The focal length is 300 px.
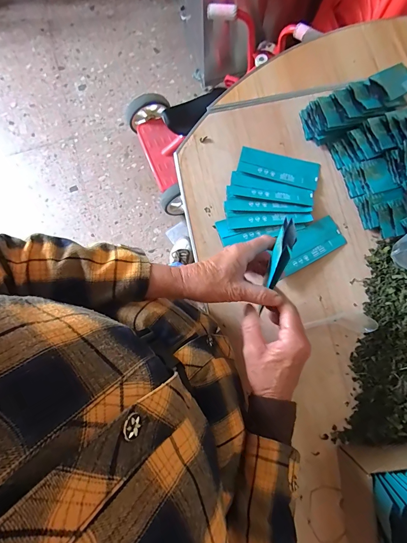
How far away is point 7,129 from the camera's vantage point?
1355 millimetres

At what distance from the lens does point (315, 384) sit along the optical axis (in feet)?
1.438

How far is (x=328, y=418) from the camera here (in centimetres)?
43.2

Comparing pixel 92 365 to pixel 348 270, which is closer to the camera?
pixel 92 365

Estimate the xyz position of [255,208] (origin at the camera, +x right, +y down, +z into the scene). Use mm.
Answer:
(83, -101, 471)

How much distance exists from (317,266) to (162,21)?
1631 mm

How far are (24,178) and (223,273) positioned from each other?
139.3cm

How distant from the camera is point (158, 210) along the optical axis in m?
1.287

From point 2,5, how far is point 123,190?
1.184m

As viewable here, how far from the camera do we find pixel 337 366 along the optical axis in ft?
1.449

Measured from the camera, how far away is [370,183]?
18.41 inches

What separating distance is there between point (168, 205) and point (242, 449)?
97.5 centimetres

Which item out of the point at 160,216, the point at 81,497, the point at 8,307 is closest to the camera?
the point at 81,497

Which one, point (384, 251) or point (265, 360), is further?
point (384, 251)

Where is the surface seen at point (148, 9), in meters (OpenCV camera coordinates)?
(-0.272, -1.299, 1.467)

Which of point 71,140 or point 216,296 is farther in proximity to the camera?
point 71,140

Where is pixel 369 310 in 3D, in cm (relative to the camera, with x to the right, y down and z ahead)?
(25.4, 5.9, 45.3)

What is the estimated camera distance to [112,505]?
0.444 ft

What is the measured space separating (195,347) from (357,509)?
32.8cm

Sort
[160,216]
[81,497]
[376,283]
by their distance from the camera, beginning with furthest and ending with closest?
[160,216] > [376,283] > [81,497]

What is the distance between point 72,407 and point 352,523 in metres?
0.458

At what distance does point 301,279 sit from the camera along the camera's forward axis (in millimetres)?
464

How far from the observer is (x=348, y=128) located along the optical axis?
476 mm
